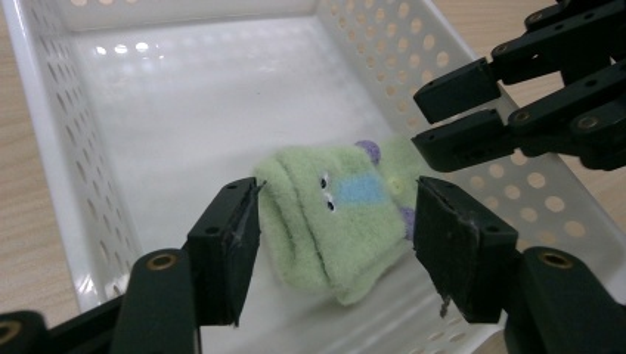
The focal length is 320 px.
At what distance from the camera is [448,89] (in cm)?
17.5

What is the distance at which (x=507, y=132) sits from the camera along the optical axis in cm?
13.8

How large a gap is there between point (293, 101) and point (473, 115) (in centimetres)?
13.5

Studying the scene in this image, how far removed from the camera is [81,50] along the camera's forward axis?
0.683 ft

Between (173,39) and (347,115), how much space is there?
14.1 cm

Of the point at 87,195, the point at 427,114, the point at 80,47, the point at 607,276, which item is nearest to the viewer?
the point at 87,195

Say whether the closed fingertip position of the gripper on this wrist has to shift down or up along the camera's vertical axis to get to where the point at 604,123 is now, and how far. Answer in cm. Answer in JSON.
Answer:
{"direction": "up", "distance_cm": 2.5}

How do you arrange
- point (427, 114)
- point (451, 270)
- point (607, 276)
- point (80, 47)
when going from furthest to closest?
1. point (80, 47)
2. point (427, 114)
3. point (607, 276)
4. point (451, 270)

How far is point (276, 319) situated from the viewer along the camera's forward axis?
0.560 feet

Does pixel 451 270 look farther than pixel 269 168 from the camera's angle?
No

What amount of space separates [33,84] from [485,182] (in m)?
0.227

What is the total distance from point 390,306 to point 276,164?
11.2cm

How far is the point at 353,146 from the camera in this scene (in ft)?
0.590

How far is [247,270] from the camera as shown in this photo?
3.35 inches

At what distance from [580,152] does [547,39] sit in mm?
64

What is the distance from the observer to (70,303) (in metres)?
0.149

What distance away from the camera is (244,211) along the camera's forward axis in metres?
0.087

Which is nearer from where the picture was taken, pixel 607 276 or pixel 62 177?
pixel 62 177

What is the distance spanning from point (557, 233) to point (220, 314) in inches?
7.33

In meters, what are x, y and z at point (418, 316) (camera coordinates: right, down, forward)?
(0.064, 0.085, 0.194)

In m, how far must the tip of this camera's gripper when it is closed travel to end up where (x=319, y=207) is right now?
0.040

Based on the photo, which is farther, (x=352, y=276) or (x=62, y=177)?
(x=352, y=276)

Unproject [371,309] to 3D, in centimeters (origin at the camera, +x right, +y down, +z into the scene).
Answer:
(3.4, 7.7, 18.8)

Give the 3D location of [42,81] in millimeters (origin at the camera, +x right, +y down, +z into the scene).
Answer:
(-93, -33, 109)

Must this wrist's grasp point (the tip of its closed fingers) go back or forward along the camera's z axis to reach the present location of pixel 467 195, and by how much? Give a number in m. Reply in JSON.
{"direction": "back", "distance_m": 0.025}

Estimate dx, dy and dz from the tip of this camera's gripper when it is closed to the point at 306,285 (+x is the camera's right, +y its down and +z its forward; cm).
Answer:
(-1.3, 4.1, 2.9)

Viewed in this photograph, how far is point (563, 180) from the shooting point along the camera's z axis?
0.165 metres
